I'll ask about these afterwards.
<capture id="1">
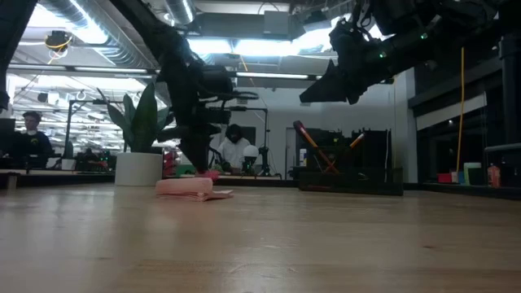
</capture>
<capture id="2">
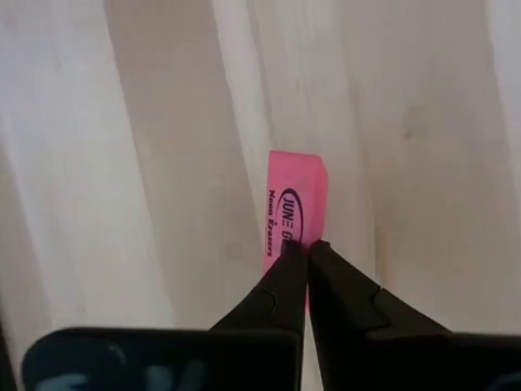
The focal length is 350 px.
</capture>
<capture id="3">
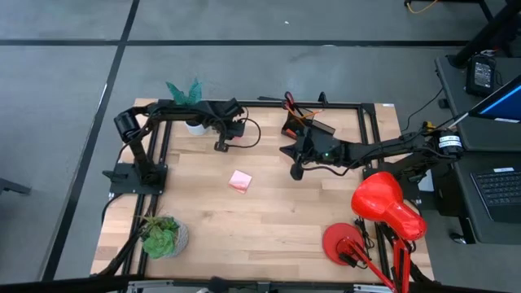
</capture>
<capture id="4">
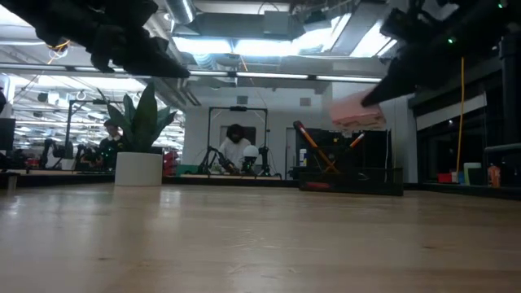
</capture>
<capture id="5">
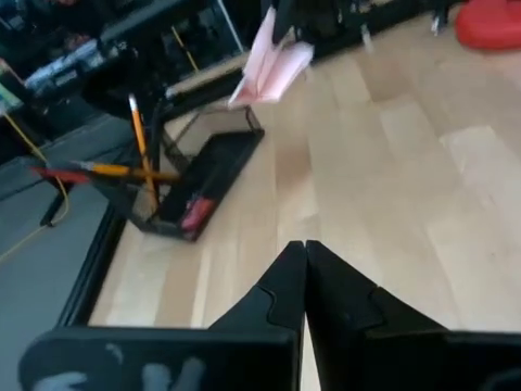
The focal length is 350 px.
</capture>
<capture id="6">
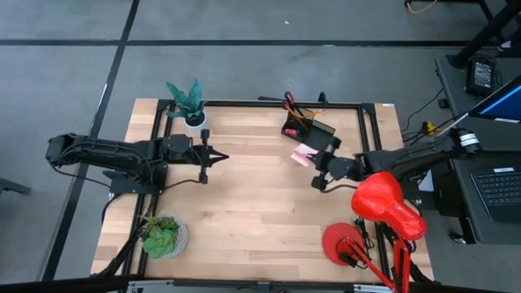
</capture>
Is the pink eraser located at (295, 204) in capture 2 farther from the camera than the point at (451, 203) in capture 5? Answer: no
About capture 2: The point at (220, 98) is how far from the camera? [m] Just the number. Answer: 0.141
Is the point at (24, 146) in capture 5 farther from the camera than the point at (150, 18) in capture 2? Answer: yes
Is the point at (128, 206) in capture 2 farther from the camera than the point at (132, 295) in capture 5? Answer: no
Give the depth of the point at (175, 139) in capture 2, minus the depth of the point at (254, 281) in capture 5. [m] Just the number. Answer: -0.199
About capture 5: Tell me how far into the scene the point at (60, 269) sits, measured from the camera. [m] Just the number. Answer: 2.056
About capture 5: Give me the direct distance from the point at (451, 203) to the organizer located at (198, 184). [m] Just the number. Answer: 0.299
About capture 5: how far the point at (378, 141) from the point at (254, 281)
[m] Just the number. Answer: 0.213
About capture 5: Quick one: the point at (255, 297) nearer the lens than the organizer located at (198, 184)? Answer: yes
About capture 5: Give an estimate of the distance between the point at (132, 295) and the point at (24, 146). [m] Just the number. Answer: 2.640
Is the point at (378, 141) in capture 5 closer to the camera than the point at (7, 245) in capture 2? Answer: no
